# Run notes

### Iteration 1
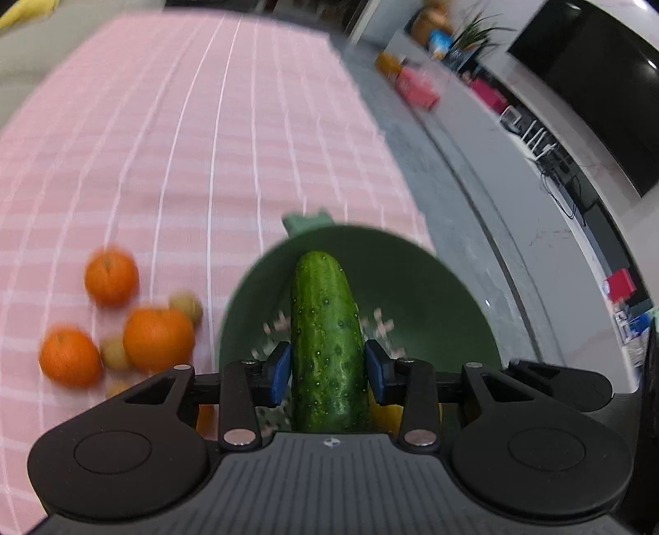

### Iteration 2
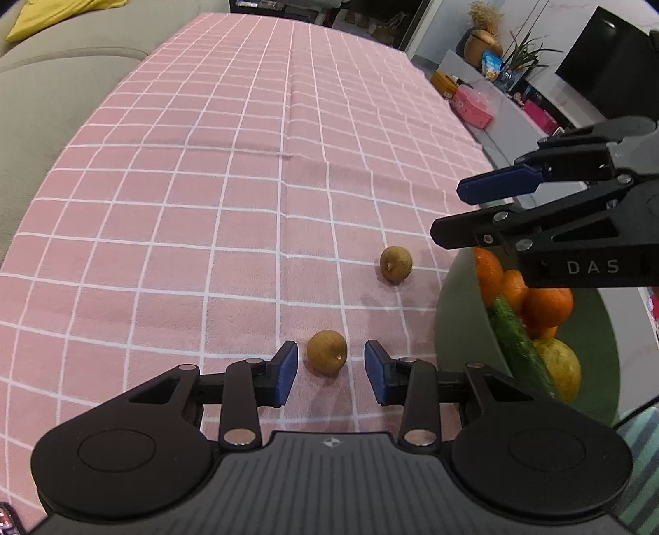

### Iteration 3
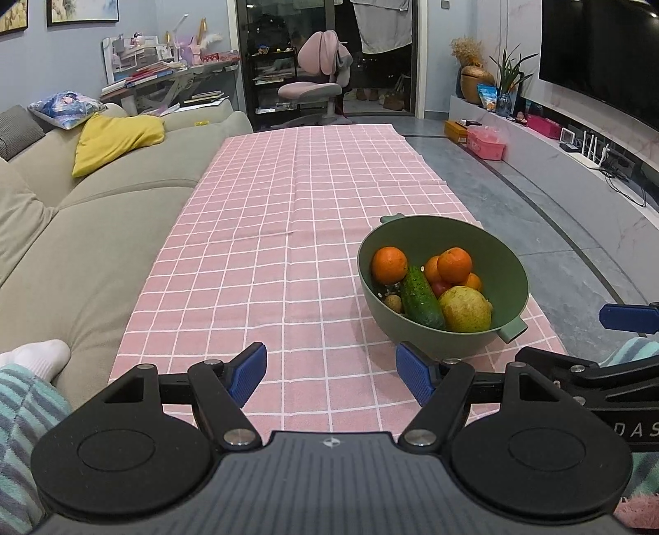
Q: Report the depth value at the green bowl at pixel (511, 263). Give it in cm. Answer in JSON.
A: {"estimate_cm": 32.2}
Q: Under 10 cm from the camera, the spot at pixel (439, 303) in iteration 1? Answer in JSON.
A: {"estimate": false}
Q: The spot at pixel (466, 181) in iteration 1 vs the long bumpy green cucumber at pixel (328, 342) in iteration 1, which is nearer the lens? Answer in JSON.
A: {"estimate": "long bumpy green cucumber at pixel (328, 342) in iteration 1"}
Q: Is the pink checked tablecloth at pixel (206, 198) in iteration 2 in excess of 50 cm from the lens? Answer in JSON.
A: {"estimate": false}
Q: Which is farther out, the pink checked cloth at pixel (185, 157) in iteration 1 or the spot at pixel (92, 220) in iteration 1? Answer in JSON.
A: {"estimate": "pink checked cloth at pixel (185, 157) in iteration 1"}
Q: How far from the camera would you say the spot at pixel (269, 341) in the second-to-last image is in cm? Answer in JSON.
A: {"estimate_cm": 18.2}
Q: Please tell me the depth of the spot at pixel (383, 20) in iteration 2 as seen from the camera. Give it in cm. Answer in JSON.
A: {"estimate_cm": 257.6}
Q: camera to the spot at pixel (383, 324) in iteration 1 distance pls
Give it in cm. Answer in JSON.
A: {"estimate_cm": 25.9}
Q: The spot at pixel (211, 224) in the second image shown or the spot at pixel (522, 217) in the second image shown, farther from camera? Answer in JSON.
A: {"estimate": "spot at pixel (211, 224) in the second image shown"}
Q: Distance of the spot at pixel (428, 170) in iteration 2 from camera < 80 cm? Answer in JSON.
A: {"estimate": true}
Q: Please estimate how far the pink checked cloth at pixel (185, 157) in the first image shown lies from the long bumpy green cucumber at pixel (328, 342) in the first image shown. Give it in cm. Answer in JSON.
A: {"estimate_cm": 25.9}
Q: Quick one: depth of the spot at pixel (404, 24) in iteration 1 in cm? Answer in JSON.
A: {"estimate_cm": 199.2}
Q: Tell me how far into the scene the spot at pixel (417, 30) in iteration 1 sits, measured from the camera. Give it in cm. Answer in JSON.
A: {"estimate_cm": 171.3}
